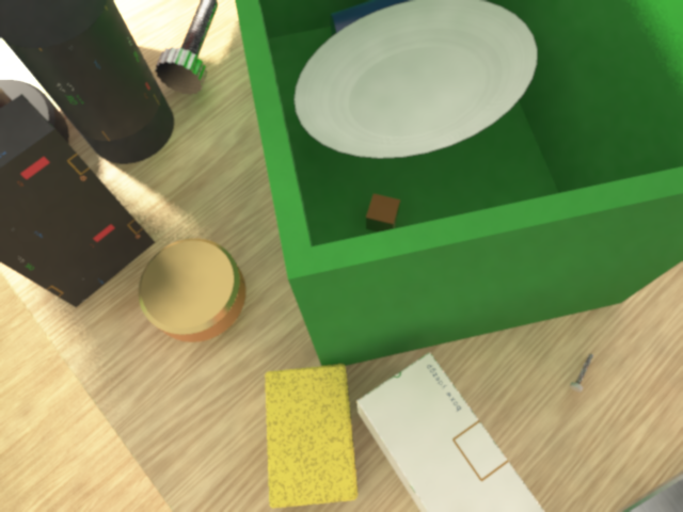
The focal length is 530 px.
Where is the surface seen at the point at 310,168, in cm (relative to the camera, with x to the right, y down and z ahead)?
(-3.0, -8.5, 51.6)

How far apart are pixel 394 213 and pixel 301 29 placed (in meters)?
0.256

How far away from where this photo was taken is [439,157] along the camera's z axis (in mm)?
515

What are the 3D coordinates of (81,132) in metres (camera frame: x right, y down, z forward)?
(-0.241, -0.114, 0.494)

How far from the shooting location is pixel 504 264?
287 millimetres

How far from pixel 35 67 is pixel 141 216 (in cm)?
15.1

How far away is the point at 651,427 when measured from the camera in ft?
1.362

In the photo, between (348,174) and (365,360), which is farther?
(348,174)

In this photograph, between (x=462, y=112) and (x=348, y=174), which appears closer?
(x=462, y=112)

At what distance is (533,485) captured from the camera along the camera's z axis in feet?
1.321

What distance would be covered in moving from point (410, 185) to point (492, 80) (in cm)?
11.8

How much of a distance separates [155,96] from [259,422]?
1.018 ft

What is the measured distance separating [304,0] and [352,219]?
24.0 centimetres

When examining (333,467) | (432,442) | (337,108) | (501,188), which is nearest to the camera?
(432,442)

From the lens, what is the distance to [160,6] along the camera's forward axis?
0.612m

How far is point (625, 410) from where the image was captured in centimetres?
42.1

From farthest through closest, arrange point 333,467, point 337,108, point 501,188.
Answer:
point 501,188, point 337,108, point 333,467

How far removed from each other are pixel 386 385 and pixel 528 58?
273mm

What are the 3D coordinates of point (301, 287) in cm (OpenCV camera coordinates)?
(-1.9, 1.5, 25.3)

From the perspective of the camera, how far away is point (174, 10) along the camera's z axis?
1.997 ft

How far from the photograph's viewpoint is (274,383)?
0.401 meters

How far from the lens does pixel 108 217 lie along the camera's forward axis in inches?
16.69
